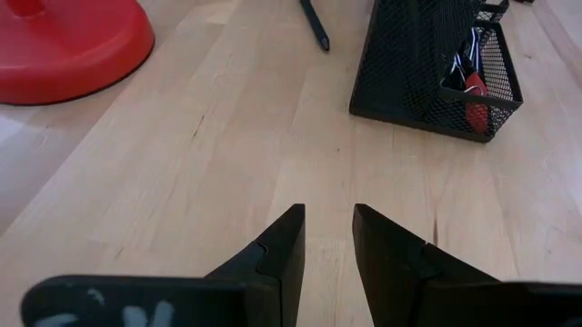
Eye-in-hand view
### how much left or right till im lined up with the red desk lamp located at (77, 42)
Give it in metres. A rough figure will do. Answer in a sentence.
I need to move sideways to line up with the red desk lamp located at (77, 42), and the move is 0.18 m to the left.

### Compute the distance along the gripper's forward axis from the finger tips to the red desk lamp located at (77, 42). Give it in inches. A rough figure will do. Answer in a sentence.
Looking down the gripper's axis, the fingertips are behind the red desk lamp located at (77, 42) by 6 in.

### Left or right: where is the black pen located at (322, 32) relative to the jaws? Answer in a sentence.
Measured against the claw, the black pen located at (322, 32) lies right.

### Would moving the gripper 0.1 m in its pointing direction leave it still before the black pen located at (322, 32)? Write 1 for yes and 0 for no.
1

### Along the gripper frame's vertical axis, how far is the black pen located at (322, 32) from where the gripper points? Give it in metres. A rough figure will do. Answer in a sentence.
The up/down move of the end effector in its own frame that lines it up with the black pen located at (322, 32) is 0.08 m up.

